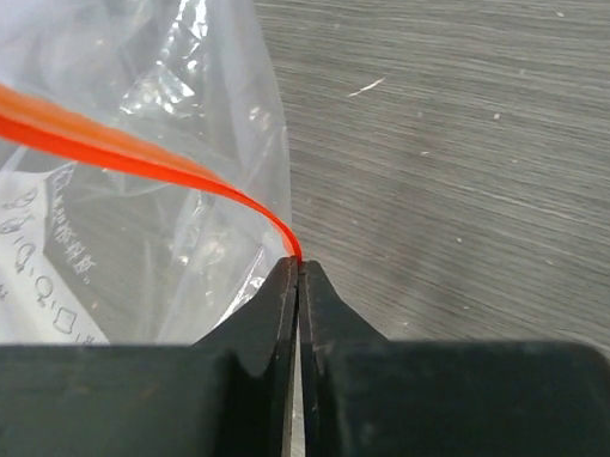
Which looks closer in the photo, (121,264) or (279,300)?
(279,300)

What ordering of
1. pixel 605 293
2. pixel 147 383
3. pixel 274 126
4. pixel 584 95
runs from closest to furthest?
pixel 147 383 → pixel 605 293 → pixel 584 95 → pixel 274 126

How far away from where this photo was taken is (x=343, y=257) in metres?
0.280

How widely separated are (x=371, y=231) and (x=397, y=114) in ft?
0.239

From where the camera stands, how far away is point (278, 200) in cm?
30.7

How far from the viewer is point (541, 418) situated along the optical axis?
0.032 metres

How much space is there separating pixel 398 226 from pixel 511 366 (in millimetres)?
236

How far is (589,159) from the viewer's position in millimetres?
227

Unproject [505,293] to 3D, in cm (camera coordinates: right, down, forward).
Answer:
(9.9, 3.2, 23.3)

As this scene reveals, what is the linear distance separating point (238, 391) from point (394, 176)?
24.2cm

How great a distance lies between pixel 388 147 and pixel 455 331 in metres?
0.112

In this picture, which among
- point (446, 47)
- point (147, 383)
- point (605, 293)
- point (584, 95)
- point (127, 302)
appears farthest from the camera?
point (127, 302)

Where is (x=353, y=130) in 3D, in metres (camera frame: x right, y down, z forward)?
(0.030, -0.061, 0.294)

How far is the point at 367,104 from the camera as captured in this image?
0.292 meters

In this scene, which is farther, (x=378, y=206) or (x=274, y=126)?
(x=274, y=126)

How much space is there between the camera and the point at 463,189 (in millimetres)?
253

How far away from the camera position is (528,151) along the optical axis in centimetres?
24.1

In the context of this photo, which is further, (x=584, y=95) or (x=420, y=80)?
(x=420, y=80)

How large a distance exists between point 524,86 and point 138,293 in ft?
0.945

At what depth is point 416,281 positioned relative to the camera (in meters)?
0.255

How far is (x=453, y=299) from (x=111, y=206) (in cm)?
26.6

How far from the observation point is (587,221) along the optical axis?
0.222m

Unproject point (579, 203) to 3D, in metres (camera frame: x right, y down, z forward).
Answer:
(0.133, -0.012, 0.225)
